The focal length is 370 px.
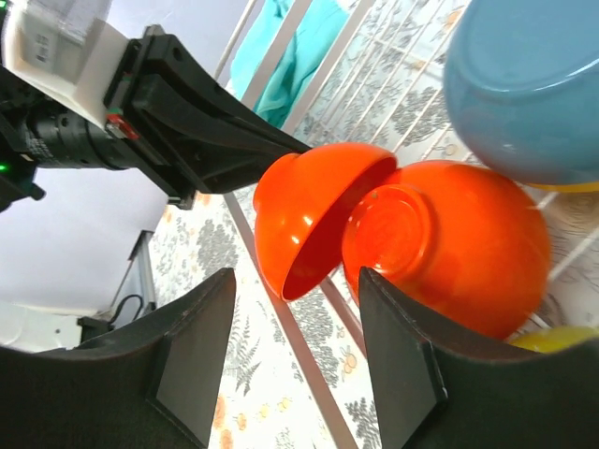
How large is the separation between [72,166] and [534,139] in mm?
286

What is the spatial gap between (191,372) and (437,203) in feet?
0.420

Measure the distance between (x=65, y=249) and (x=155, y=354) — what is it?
2.915ft

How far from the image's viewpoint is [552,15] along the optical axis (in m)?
0.135

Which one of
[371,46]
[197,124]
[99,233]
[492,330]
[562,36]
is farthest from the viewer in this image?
[99,233]

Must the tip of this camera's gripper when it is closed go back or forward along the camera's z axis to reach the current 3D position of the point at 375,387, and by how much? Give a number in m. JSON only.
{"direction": "back", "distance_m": 0.033}

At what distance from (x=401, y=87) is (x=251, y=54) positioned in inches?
12.03

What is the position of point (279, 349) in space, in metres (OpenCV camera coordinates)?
(-0.021, 0.126, 0.383)

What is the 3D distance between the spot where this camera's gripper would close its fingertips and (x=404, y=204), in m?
0.065

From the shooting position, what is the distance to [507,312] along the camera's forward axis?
159mm

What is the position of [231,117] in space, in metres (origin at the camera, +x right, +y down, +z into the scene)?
(-0.044, -0.072, 0.236)

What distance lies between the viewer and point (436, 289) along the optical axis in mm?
163

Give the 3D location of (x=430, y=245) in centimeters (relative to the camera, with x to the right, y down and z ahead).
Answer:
(5.7, 0.7, 16.2)

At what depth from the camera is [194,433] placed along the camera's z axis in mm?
92

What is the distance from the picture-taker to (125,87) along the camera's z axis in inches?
7.67

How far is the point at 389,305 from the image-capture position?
3.99 inches

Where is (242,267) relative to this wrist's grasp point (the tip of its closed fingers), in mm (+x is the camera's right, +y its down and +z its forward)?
(-72, 32, 328)

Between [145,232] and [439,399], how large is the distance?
0.885 metres

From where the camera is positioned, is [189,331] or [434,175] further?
[434,175]

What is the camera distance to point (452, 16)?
1.015 feet

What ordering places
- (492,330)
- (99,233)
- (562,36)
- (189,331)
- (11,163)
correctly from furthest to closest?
1. (99,233)
2. (11,163)
3. (492,330)
4. (562,36)
5. (189,331)

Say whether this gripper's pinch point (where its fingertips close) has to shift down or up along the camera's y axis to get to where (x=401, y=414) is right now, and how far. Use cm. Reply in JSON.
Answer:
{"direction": "down", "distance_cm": 2.5}

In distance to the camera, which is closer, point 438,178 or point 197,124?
point 438,178

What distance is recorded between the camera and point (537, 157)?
0.143 m

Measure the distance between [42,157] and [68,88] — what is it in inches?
4.28

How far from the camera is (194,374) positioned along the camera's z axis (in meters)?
0.092
